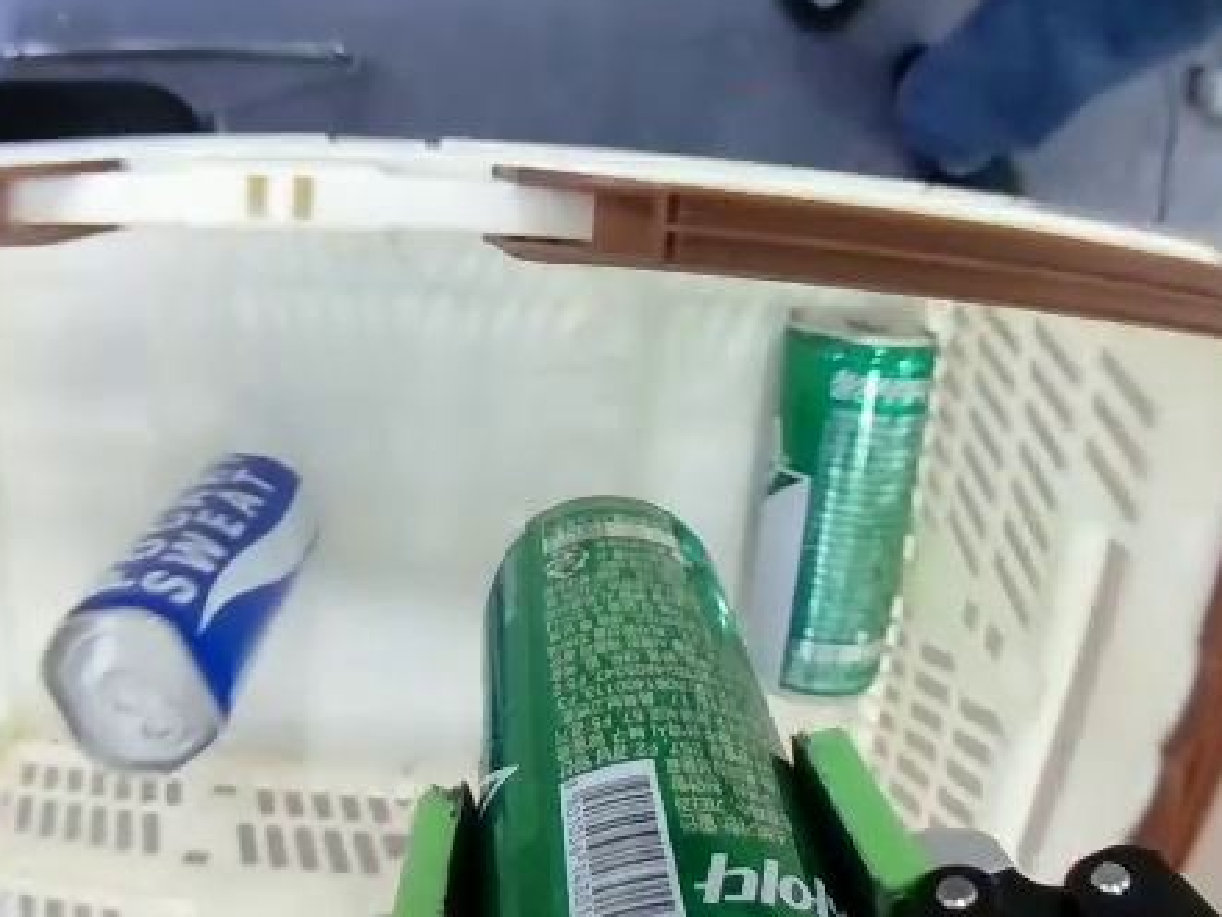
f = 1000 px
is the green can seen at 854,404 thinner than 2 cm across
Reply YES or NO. NO
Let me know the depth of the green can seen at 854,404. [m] Roughly 0.317 m from the viewpoint.
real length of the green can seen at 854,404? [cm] I'd put the green can seen at 854,404 at 13.4 cm.
